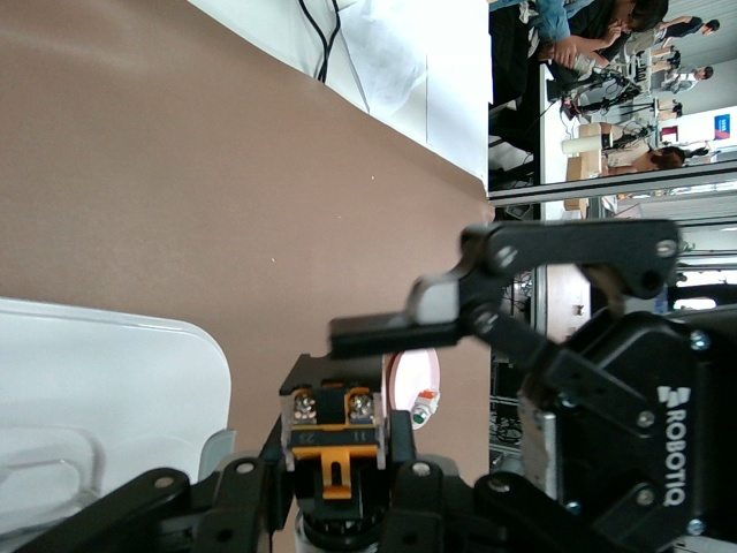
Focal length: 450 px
<question>Which object, the spot at pixel x=470, y=469 or the spot at pixel x=591, y=475, has more distance to the camera?</question>
<answer>the spot at pixel x=470, y=469</answer>
<question>Which object, the spot at pixel x=506, y=241 or the spot at pixel x=415, y=375, has more distance to the camera?</question>
<answer>the spot at pixel x=415, y=375</answer>
<question>Which object, the spot at pixel x=39, y=349 or the spot at pixel x=560, y=236, has more distance to the camera?</question>
<answer>the spot at pixel x=39, y=349</answer>
<question>Estimate the camera's range to the spot at pixel x=261, y=338.</question>
<answer>59.2 cm</answer>
<question>Distance between the spot at pixel x=470, y=469 and the spot at pixel x=39, y=349 please</question>
<answer>107.9 cm</answer>
